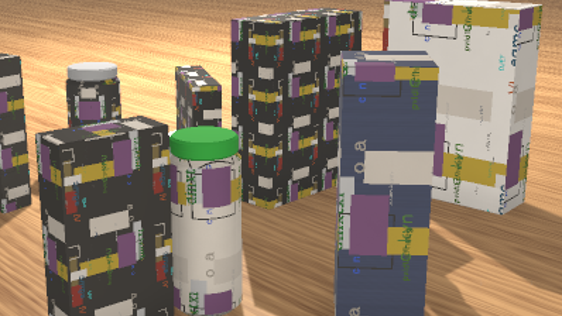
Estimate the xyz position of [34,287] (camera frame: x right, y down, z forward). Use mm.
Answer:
(-222, 116, 732)

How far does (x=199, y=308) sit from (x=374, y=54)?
249 mm

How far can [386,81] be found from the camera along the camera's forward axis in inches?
23.82

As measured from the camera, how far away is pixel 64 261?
0.599 m

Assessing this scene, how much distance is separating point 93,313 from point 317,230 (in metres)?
0.314

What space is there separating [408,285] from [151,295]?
0.202 meters

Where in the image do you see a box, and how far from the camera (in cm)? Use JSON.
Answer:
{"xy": [288, 100], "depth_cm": 92.1}

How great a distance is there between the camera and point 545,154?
1.163m

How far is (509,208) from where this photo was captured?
0.938 metres

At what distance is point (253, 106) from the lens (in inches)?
36.07

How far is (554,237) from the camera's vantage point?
867mm

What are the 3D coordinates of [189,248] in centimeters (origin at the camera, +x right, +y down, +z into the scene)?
(-7.3, 7.3, 66.1)

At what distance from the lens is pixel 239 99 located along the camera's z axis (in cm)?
92.9

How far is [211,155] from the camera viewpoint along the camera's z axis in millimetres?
641
